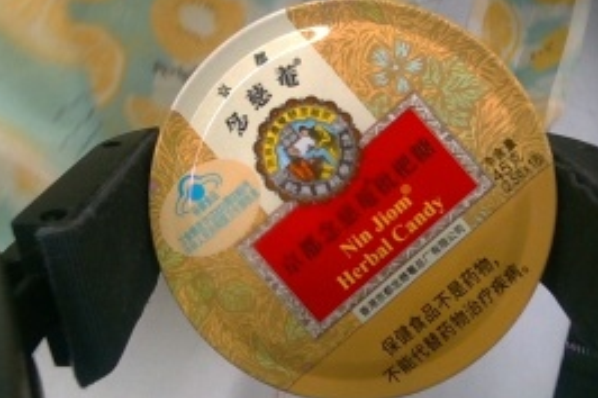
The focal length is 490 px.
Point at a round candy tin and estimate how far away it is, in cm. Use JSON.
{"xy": [354, 176], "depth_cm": 7.6}
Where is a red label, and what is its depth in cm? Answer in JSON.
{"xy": [331, 246], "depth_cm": 7.6}
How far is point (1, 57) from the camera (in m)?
0.22
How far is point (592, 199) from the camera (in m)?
0.07
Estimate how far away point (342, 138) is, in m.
0.08
